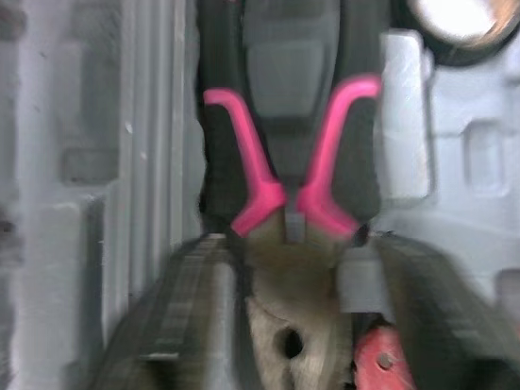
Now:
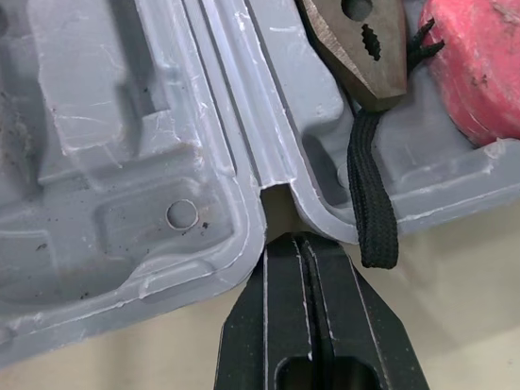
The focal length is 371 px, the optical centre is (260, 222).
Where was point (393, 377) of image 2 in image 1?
on the gripper
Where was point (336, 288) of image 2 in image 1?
on the gripper
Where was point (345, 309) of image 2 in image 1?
on the gripper
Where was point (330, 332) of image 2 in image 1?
on the gripper
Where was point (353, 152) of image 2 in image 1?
out of view
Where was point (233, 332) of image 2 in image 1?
on the gripper
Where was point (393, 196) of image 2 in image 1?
out of view
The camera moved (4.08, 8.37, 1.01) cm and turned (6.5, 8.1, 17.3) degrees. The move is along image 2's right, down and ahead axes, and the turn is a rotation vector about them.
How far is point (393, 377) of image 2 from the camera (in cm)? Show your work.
Same point in image 1: it moves with the camera, so can't triangulate
Depth by eye ≈ 5.5 cm
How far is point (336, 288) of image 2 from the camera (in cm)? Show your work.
Same point in image 1: it moves with the camera, so can't triangulate
Depth by eye ≈ 6.9 cm
